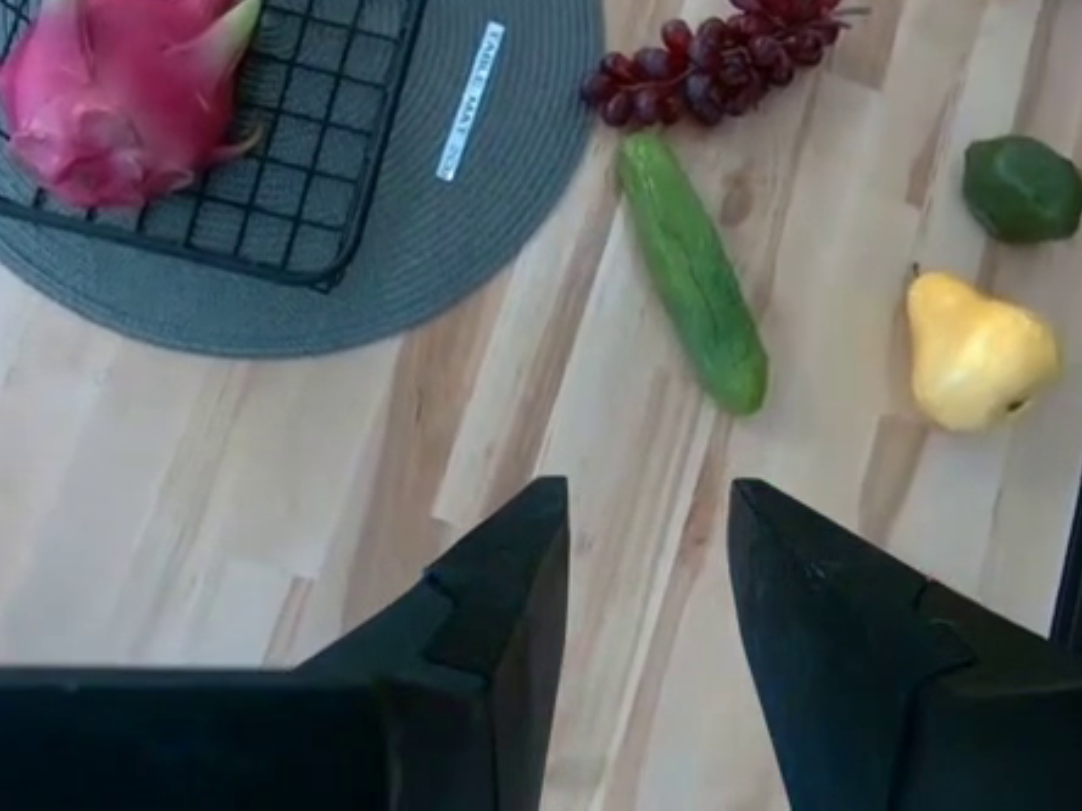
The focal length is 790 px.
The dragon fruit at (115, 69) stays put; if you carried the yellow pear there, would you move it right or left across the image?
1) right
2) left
2
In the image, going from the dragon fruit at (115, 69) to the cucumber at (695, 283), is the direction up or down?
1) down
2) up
1
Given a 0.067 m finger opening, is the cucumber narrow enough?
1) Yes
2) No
1
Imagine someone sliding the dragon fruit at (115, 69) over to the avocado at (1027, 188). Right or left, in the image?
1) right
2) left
1
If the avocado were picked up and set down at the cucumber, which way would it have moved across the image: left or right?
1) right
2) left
2
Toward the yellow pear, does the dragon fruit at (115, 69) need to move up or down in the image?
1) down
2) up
1
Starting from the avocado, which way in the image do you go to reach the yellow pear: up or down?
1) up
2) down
2
